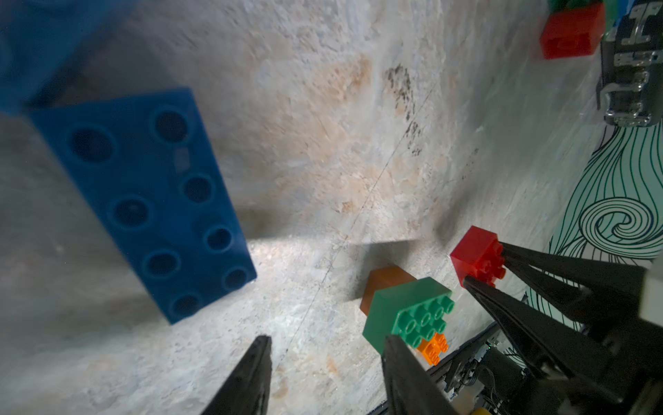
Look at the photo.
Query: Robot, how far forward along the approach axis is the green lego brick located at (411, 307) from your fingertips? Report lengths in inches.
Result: 1.4
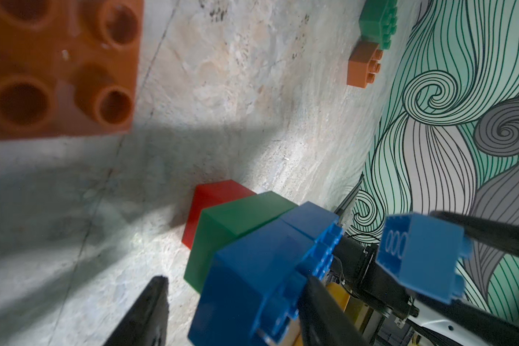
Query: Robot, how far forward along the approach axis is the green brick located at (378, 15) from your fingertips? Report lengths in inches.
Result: 8.0
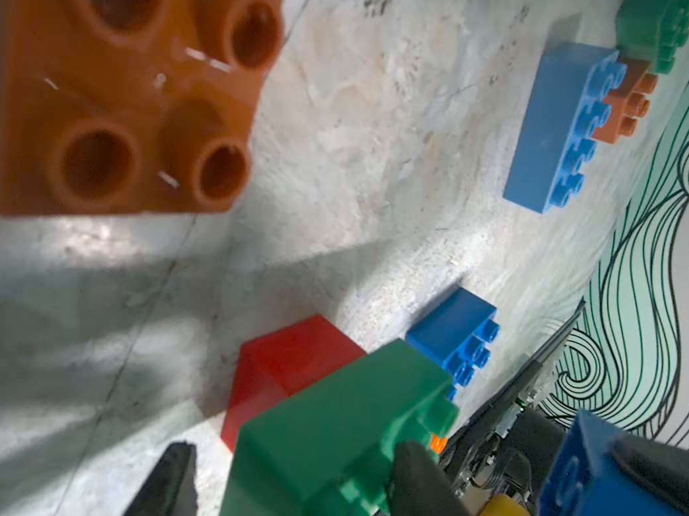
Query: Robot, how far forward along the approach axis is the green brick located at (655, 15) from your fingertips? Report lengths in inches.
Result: 7.0
